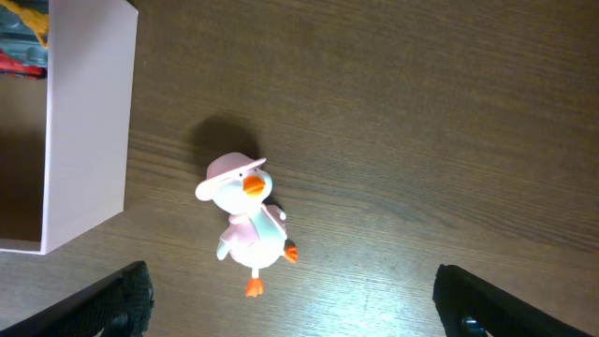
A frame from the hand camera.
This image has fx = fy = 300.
**Question:** How far must the arm move sideways so the gripper is aligned with the plush duck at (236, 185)? Use a full sentence.
**Answer:** The off-center distance of the plush duck from the gripper centerline is 0.050 m left.

**Question:** What's the remaining forward stroke to the plush duck? Use a full sentence.
**Answer:** The remaining forward travel before the fingers are even with the plush duck is 0.148 m.

